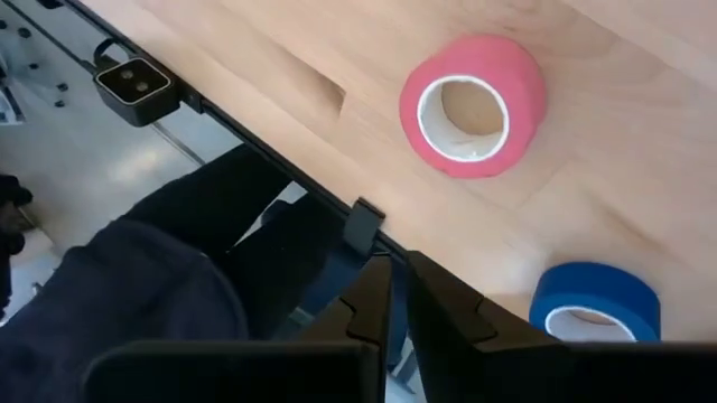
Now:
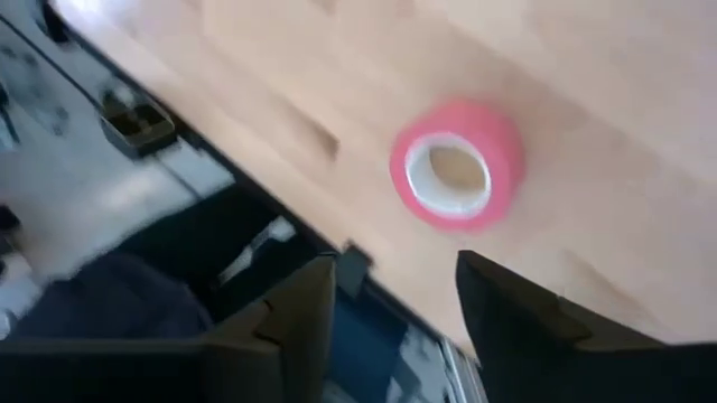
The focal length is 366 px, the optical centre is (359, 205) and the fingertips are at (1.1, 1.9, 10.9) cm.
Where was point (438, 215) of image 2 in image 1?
[453, 163]
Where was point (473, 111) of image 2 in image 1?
[488, 45]
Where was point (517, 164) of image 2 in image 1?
[537, 101]
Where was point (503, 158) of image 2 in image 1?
[523, 94]
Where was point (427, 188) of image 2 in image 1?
[440, 135]
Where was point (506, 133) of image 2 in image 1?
[526, 67]
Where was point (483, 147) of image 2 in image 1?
[500, 84]
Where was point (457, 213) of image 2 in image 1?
[473, 159]
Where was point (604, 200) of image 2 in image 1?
[632, 135]
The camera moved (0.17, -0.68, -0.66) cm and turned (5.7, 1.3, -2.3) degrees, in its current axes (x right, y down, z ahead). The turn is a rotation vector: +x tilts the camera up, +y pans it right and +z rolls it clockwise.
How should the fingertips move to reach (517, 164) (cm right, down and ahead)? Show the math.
Match in image 1: (537, 101)
Lens distortion: small
Without the rotation = (537, 101) rotated by (-5.7, -1.3, 2.3) degrees = (526, 147)
Shift in y = 147 - 164 = -17 px
Pixels from centre = 147 - 205 = -58 px
Depth = (focal length * move down - pixels from centre * move ahead) / shift = (366 * (-0.68) - (-58) * (-0.66)) / (-17) = (-248.88 - 38.28) / (-17) = -287.16 / (-17) = 16.9 cm
Right of the camera = (x - centre x) * depth / focal length = (517 - 359) * 16.9 / 366 = 7.3 cm
Down from the camera = (y - centre y) * depth / focal length = (164 - 205) * 16.9 / 366 = -1.9 cm
From the fingertips = (right, down, depth) - fingertips = (7.3, -1.9, 16.9) - (1.1, 1.9, 10.9) = (6.2, -3.8, 6.0) cm
Would closing now pinch that exact spot? no
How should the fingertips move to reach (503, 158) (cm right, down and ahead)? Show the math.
Match in image 1: (523, 94)
Lens distortion: small
Without the rotation = (523, 94) rotated by (-5.7, -1.3, 2.3) degrees = (513, 140)
Shift in y = 140 - 158 = -18 px
Pixels from centre = 140 - 205 = -65 px
Depth = (focal length * move down - pixels from centre * move ahead) / shift = (366 * (-0.68) - (-65) * (-0.66)) / (-18) = (-248.88 - 42.9) / (-18) = -291.78 / (-18) = 16.2 cm
Right of the camera = (x - centre x) * depth / focal length = (503 - 359) * 16.2 / 366 = 6.4 cm
Down from the camera = (y - centre y) * depth / focal length = (158 - 205) * 16.2 / 366 = -2.1 cm
From the fingertips = (right, down, depth) - fingertips = (6.4, -2.1, 16.2) - (1.1, 1.9, 10.9) = (5.3, -4.0, 5.3) cm
Would closing now pinch that exact spot? no
